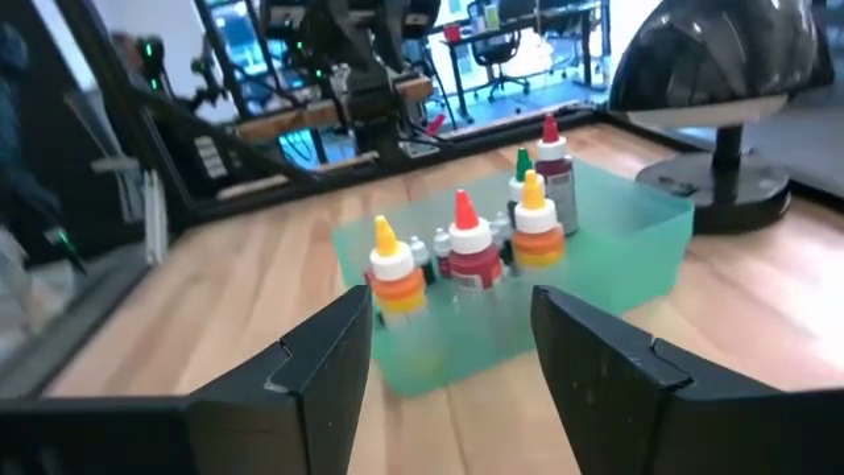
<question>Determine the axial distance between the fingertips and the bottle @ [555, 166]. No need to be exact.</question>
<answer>approximately 306 mm</answer>
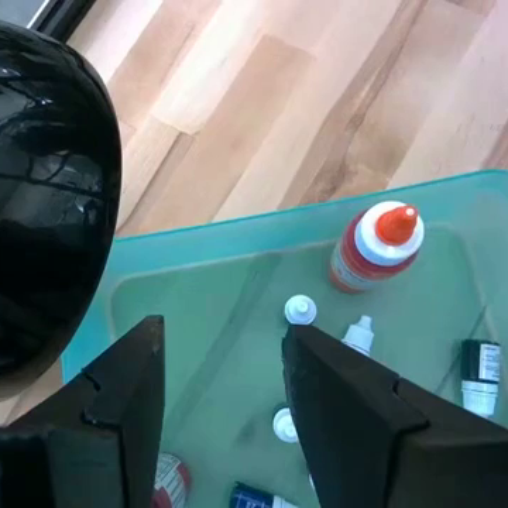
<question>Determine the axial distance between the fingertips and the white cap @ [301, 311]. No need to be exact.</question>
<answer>approximately 138 mm</answer>
